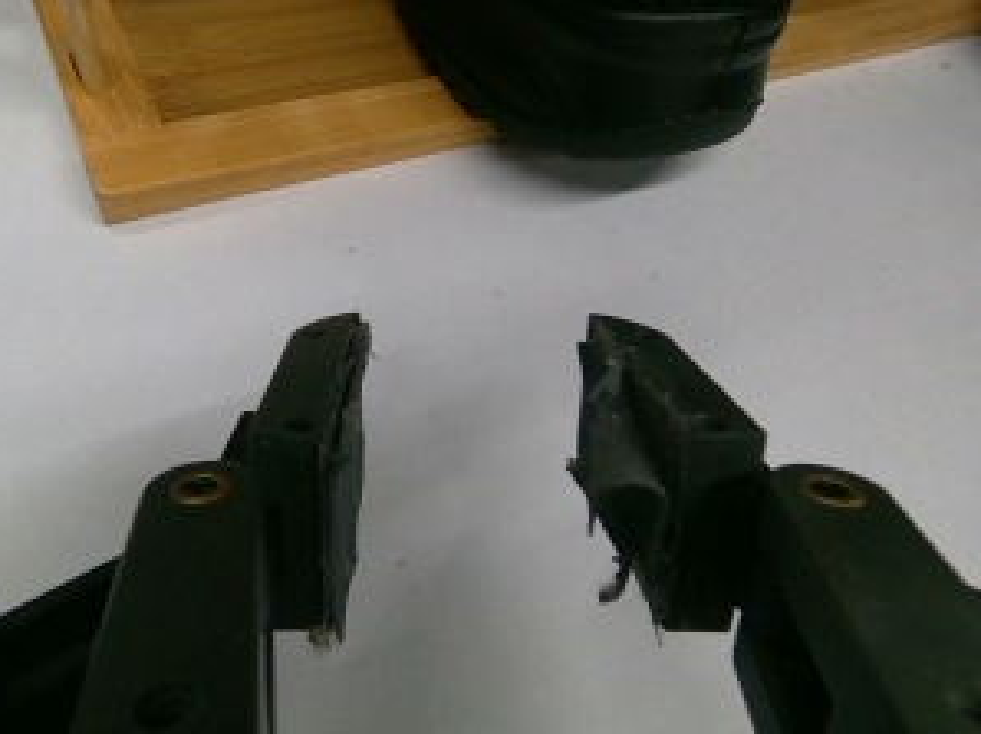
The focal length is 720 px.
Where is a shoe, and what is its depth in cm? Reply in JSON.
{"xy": [597, 44], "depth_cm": 16.5}
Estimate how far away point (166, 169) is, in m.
0.172
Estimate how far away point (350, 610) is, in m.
0.132
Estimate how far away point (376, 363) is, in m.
0.162
